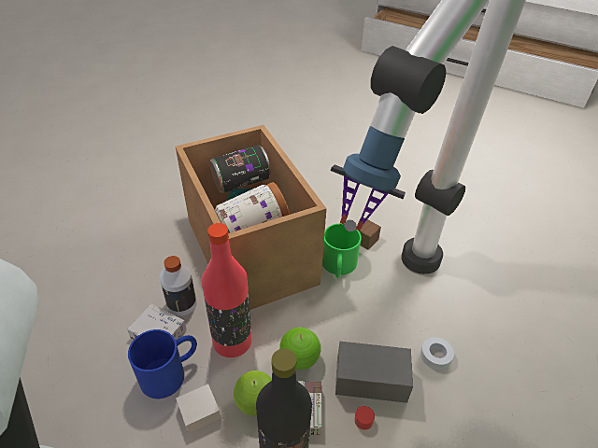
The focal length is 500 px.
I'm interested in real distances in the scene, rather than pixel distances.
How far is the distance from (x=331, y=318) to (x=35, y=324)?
1.918 feet

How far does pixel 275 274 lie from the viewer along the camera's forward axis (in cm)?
97.2

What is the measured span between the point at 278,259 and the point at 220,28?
1369 millimetres

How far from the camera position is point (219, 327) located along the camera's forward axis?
86.7 cm

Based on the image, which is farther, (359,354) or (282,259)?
(282,259)

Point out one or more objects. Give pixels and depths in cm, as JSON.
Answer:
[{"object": "bottle", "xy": [177, 287], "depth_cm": 93.5}, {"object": "cylinder", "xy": [364, 417], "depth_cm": 83.5}]

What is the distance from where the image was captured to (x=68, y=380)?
892 mm

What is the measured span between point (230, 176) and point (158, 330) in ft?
1.077

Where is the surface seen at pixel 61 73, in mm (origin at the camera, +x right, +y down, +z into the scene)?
(-820, -520, 1702)

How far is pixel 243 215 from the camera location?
0.893 metres

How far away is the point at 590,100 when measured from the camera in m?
1.632

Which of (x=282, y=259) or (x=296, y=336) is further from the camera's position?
(x=282, y=259)

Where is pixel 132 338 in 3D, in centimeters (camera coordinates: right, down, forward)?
(-32.2, 22.0, 95.4)

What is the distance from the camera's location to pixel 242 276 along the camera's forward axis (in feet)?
2.681

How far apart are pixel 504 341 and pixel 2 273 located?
87.6 cm

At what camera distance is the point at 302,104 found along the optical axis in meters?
1.585

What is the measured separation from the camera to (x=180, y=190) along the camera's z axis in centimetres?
127.2
